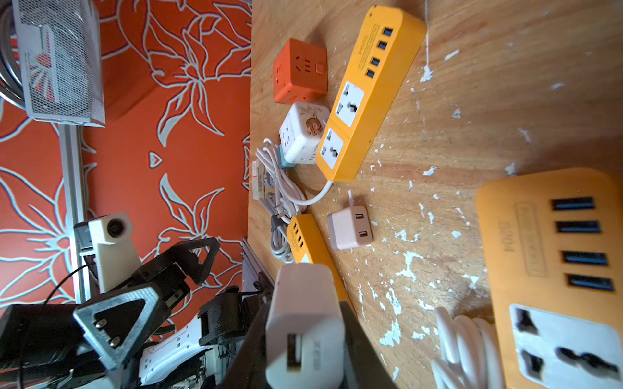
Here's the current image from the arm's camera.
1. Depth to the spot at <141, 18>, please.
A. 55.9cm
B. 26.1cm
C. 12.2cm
A
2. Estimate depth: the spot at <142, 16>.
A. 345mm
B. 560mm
B
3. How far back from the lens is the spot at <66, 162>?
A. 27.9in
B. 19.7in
B
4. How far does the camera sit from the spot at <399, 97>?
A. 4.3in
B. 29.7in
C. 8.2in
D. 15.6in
C
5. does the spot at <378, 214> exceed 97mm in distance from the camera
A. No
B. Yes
B
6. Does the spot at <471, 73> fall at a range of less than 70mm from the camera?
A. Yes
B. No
B
